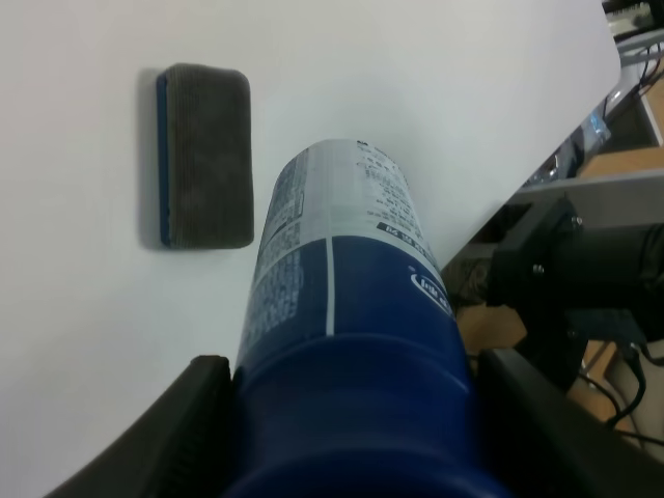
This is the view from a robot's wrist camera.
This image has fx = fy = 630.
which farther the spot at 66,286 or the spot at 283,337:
spot at 66,286
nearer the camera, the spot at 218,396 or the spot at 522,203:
spot at 218,396
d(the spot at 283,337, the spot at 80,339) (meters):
0.301
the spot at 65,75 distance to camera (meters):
0.364
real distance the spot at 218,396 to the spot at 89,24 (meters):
0.333
